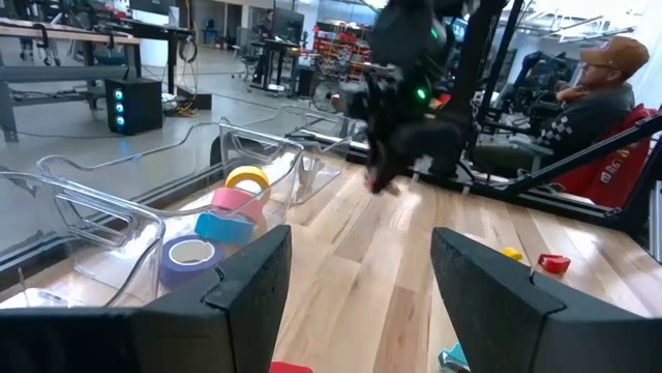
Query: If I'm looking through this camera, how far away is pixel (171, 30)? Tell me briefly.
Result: Somewhere near 3.73 m.
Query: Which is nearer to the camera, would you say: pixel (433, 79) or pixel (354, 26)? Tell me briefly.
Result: Pixel (433, 79) is closer.
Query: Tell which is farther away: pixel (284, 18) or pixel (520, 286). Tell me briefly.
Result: The more distant is pixel (284, 18).
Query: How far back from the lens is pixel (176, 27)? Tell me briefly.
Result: It's roughly 3.86 m from the lens.
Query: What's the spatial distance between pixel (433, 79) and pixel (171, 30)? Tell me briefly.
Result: About 4.21 m.
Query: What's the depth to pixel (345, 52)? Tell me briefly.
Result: Roughly 4.37 m.
